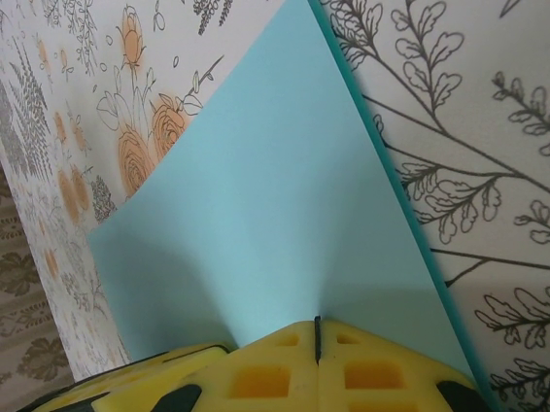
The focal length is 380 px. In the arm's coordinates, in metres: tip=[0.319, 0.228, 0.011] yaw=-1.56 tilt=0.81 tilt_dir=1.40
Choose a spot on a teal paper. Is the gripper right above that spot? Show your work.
Teal paper: pixel (266, 225)
Going straight down, the gripper lands at: (322, 335)
Error right in the image: about -0.019 m
Error up in the image: about 0.024 m
Image right, in the arm's axes = (cos(yaw), sin(yaw)) = (cos(-1.56), sin(-1.56)) = (0.011, -1.000)
Image up, in the arm's axes = (-sin(yaw), cos(yaw)) = (1.000, 0.011)
Move = error right * image right + error up * image up = -0.019 * (0.011, -1.000) + 0.024 * (1.000, 0.011) = (0.024, 0.019) m
Goal = tip + move = (0.319, 0.228) + (0.024, 0.019) = (0.343, 0.247) m
Length of the move = sqrt(0.024^2 + 0.019^2) = 0.031 m
Lined up (within 0.02 m)? 0.031 >= 0.02, so no
